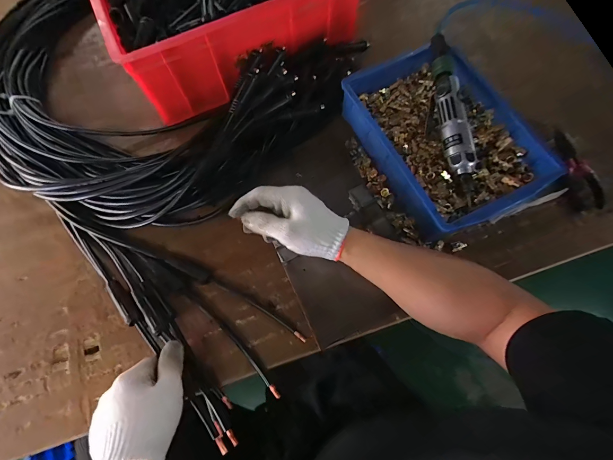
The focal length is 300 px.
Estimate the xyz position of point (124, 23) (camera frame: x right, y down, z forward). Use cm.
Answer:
(-27.9, -31.7, 45.3)

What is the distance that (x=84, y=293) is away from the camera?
0.448 m

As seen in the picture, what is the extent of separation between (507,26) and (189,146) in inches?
24.06

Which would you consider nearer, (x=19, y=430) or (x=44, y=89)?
(x=19, y=430)

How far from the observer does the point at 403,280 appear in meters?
0.368

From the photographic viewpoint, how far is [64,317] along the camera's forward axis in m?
0.439

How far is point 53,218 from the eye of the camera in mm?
492

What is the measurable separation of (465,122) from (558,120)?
195mm

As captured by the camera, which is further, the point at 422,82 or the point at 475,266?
the point at 422,82

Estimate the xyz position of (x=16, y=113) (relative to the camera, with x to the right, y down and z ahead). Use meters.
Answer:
(-0.511, -0.206, 0.521)

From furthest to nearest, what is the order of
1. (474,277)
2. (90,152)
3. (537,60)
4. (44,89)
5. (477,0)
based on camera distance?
1. (477,0)
2. (44,89)
3. (90,152)
4. (537,60)
5. (474,277)

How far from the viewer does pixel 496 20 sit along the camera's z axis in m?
0.587

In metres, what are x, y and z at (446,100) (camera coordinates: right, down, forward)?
(0.206, -0.190, 0.434)

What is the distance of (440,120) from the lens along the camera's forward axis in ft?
1.466

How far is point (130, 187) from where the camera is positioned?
1.555ft

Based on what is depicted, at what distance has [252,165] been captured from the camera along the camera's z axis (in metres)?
0.479

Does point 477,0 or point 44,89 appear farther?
point 477,0

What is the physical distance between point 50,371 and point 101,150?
35.6cm

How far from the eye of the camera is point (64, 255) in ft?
1.533

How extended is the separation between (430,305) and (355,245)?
0.124m

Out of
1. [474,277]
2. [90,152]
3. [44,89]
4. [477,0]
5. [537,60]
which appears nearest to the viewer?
[474,277]

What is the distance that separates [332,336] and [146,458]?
248 mm

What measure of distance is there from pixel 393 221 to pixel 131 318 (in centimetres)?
39.9
